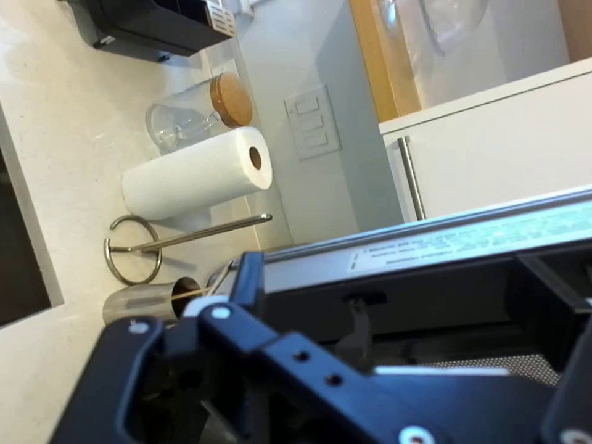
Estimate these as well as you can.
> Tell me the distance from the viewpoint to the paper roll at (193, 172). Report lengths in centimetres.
It's about 82.4 cm away.
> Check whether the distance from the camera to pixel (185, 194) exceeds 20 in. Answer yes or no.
yes
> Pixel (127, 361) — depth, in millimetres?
Pixel (127, 361) sits about 96 mm away.
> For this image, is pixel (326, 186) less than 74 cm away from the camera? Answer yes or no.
no
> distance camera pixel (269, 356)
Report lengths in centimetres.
Its depth is about 9.1 cm.
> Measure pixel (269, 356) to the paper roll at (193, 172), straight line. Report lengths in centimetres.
I'd say 76.3 cm.
